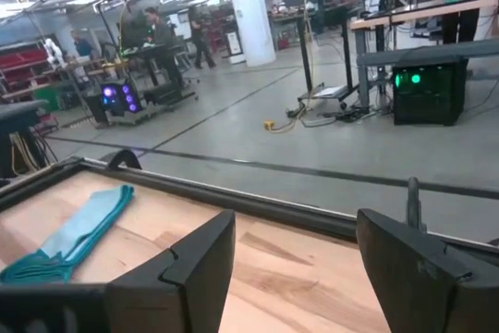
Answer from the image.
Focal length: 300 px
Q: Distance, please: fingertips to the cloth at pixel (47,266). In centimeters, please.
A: I estimate 41.5 centimeters.
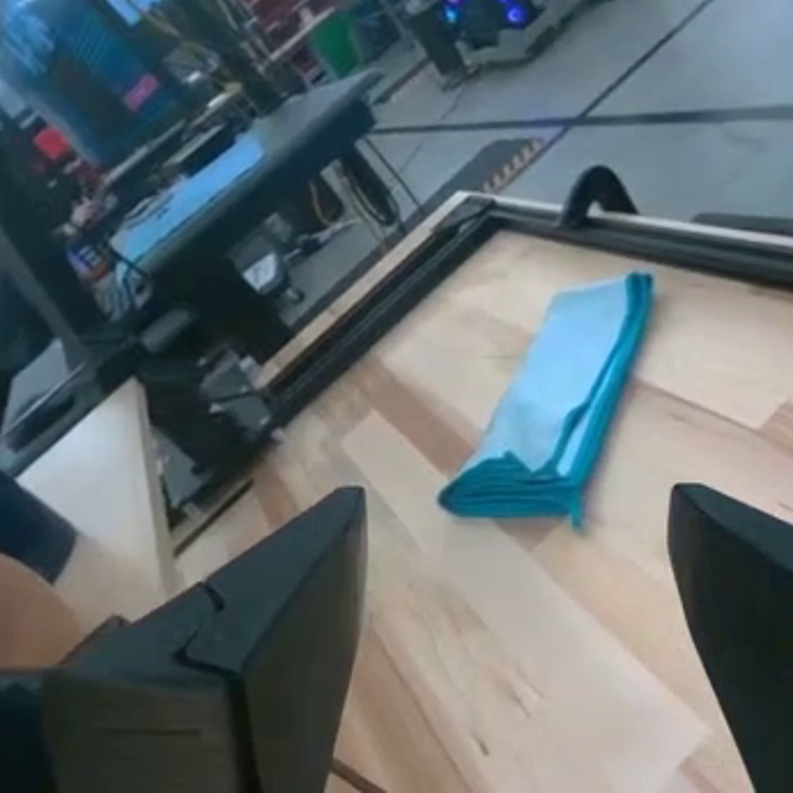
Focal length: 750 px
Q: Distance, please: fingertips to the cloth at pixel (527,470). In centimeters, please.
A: I estimate 33.9 centimeters.
